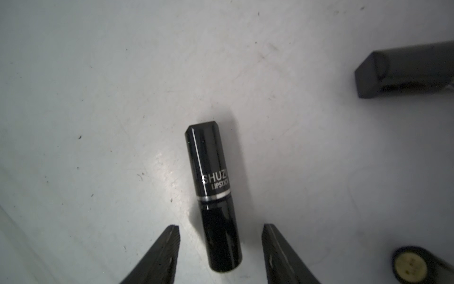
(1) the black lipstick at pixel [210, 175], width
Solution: 0.019 m
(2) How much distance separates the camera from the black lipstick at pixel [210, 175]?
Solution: 0.087 m
